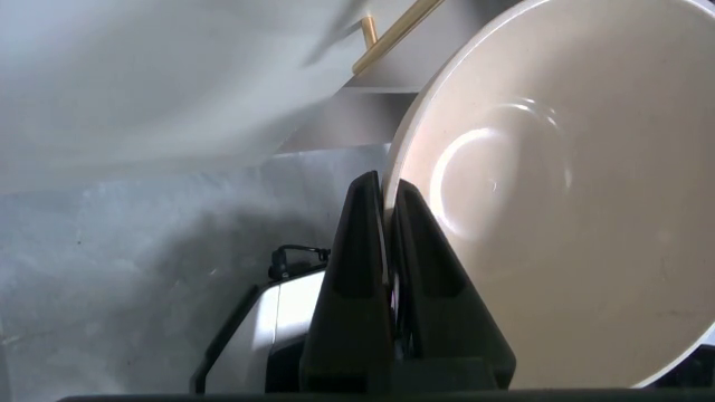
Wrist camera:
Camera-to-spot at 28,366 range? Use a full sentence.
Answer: In this image, the depth of the spot at 28,366 is roughly 22.4 inches.
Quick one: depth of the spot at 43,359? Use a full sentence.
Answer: The camera sees the spot at 43,359 at a depth of 22.7 inches.
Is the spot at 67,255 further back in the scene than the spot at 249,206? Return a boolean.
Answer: False
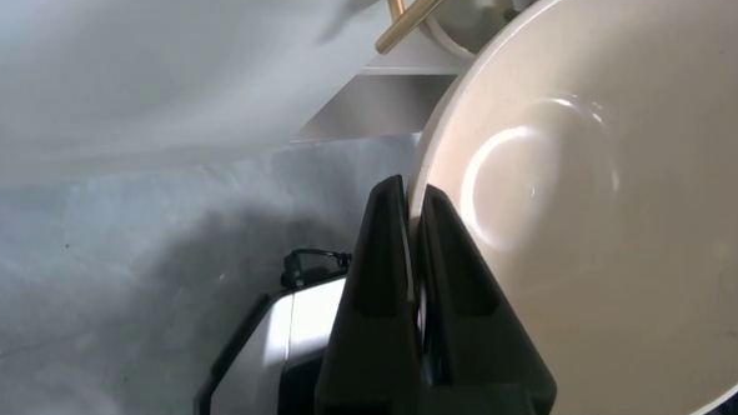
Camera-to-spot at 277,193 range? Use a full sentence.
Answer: In this image, the depth of the spot at 277,193 is roughly 30.9 inches.
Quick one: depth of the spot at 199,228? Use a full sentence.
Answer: The camera sees the spot at 199,228 at a depth of 27.9 inches.
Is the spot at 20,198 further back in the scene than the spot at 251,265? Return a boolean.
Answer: False
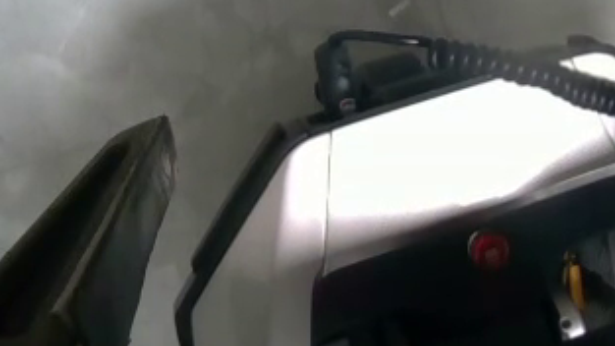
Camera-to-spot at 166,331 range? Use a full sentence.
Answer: In this image, the depth of the spot at 166,331 is roughly 26.6 inches.
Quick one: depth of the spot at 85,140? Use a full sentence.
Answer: The camera sees the spot at 85,140 at a depth of 24.0 inches.
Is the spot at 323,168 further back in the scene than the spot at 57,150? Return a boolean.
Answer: False
